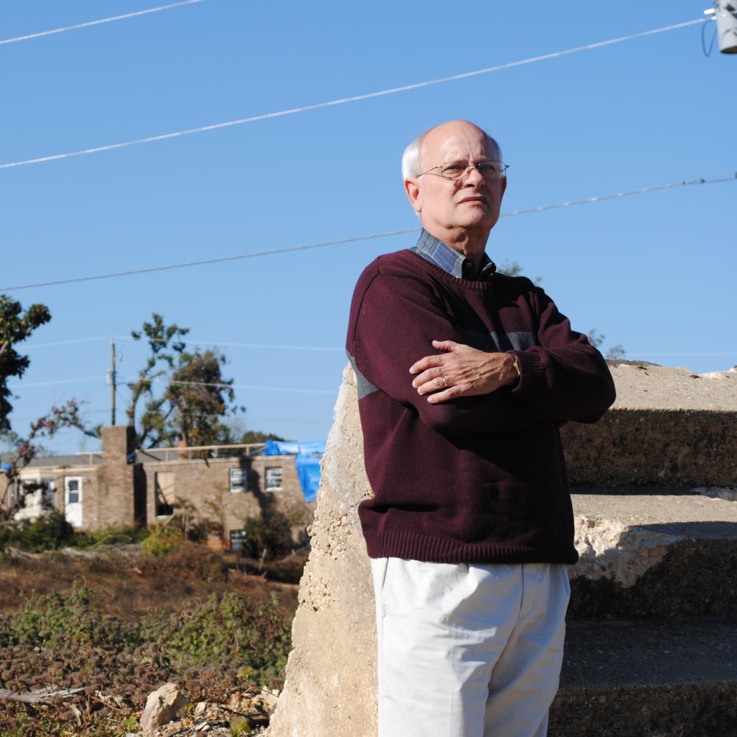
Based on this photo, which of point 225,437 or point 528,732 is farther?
point 225,437

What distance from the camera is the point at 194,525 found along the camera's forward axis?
96.5 feet

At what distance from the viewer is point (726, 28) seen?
9.71 m

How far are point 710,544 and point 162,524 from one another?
27.4m

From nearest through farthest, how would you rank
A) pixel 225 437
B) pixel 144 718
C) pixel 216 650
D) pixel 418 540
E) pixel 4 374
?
pixel 418 540 < pixel 144 718 < pixel 216 650 < pixel 4 374 < pixel 225 437

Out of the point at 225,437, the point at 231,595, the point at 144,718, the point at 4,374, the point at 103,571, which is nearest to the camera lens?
the point at 144,718

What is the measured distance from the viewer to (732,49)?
9.72 metres

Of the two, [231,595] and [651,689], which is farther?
[231,595]

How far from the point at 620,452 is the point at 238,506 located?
2981 cm

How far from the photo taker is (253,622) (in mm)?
6660

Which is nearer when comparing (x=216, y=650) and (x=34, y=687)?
(x=34, y=687)

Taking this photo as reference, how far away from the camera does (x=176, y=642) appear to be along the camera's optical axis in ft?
19.9

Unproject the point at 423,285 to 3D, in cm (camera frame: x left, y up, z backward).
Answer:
(-13, 20, -239)

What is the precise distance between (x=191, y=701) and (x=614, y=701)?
6.56ft

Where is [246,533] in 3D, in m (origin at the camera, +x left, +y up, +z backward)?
(3.55, -4.79, -29.14)

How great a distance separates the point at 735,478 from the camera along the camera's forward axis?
13.1 ft

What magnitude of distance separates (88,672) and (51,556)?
16471 millimetres

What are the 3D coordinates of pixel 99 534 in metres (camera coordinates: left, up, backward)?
(7.52, -4.65, -28.05)

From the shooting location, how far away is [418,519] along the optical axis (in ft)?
7.23

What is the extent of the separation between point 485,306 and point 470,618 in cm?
78

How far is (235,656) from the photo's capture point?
5520 mm

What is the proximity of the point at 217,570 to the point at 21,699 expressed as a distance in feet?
48.9

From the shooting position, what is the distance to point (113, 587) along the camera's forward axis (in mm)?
14602
